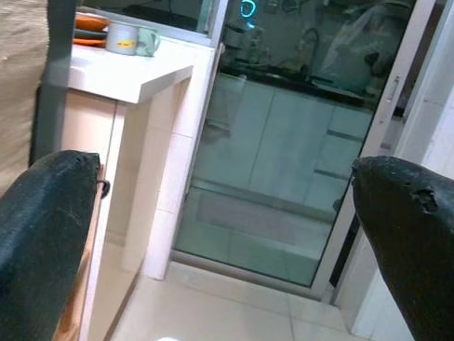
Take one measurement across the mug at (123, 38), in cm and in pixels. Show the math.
Actual span: about 7.2 cm
Endpoints: (108, 35), (137, 41)
Span in pixels = sqrt((137 - 108)^2 + (41 - 35)^2) = 30 px
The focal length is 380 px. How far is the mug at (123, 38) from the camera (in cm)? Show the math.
Depth = focal length * actual span / span in pixels = 380 * 7.2 / 30 = 91.2 cm
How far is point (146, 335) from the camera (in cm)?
105.2
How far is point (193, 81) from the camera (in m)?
1.086
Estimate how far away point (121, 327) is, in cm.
106.0
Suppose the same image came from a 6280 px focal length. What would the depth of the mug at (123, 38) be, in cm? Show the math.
Depth = focal length * actual span / span in pixels = 6280 * 7.2 / 30 = 1507.2 cm
